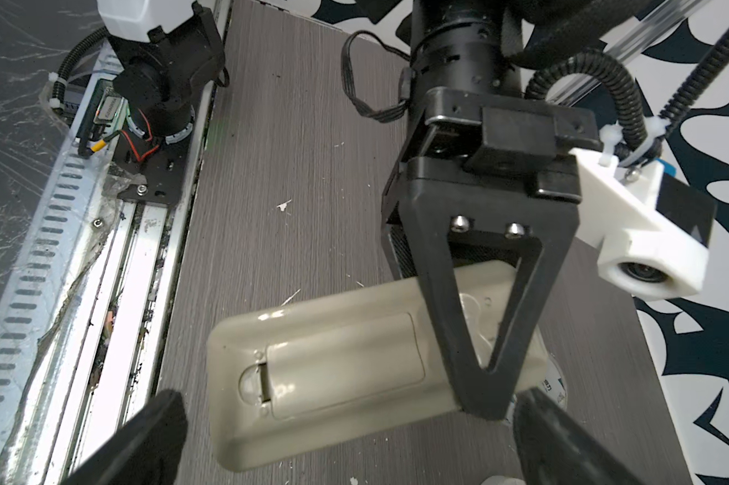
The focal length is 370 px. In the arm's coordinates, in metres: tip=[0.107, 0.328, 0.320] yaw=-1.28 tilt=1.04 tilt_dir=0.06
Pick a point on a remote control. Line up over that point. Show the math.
Remote control: pixel (334, 364)
Spot straight below the gripper: (303, 414)
Offset right in the picture: about 0.010 m
Offset up in the picture: about 0.015 m
Picture right, in the arm's axes = (cos(yaw), sin(yaw)) = (cos(-1.28), sin(-1.28)) = (0.287, -0.958)
Picture up, in the arm's axes = (-sin(yaw), cos(yaw)) = (0.958, 0.287)
Move = offset right * picture right + offset up * picture up = 0.010 * (0.287, -0.958) + 0.015 * (0.958, 0.287) = (0.017, -0.005) m
New position = tip + move = (0.107, 0.328) + (0.017, -0.005) = (0.124, 0.323) m
Distance to move = sqrt(0.017^2 + (-0.005)^2) = 0.018 m
Lined up already (within 0.02 m)? 0.018 < 0.02, so yes
